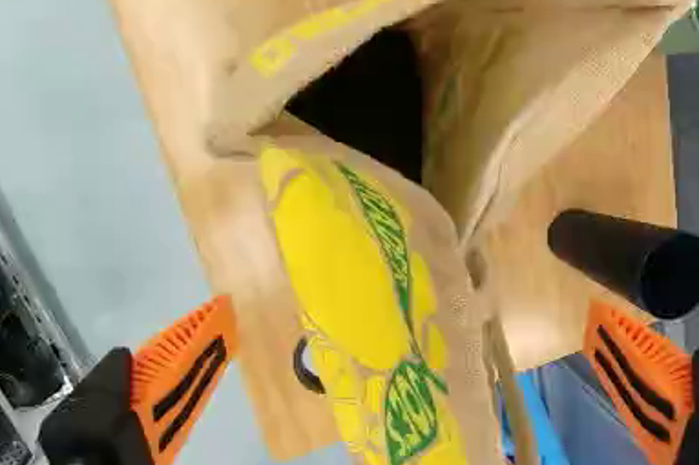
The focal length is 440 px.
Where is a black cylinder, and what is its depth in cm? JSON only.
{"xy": [661, 270], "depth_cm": 46.5}
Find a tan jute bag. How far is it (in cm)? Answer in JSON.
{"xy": [528, 39], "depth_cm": 24.4}
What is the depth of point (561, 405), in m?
1.202
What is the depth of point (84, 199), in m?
1.033
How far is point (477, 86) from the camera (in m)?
0.284
